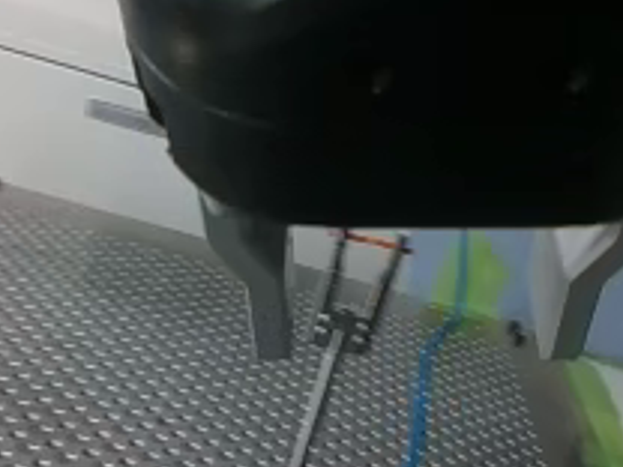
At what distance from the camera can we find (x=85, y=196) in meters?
1.333

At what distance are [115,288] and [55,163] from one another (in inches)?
26.46

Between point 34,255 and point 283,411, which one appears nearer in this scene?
point 283,411

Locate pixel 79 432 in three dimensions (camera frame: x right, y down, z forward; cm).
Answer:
(-13.0, 11.1, 50.7)

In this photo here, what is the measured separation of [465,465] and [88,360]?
0.832ft

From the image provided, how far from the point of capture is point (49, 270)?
27.59 inches

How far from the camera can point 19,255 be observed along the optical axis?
0.710 metres

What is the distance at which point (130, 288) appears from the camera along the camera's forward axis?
70.8 centimetres

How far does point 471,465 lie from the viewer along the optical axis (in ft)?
1.915

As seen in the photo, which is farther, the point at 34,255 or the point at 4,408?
the point at 34,255

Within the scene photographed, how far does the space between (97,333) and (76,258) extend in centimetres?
12.6

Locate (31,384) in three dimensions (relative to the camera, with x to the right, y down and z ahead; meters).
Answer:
(-0.165, 0.090, 0.540)

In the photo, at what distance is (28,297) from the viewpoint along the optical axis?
25.50 inches

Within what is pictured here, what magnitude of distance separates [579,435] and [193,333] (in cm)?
29.9

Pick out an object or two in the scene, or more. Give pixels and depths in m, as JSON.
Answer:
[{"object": "clip post", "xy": [312, 417], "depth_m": 0.460}]

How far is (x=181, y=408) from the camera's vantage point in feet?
1.834

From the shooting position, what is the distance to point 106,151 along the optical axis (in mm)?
1312

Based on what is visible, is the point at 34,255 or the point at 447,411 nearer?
the point at 447,411
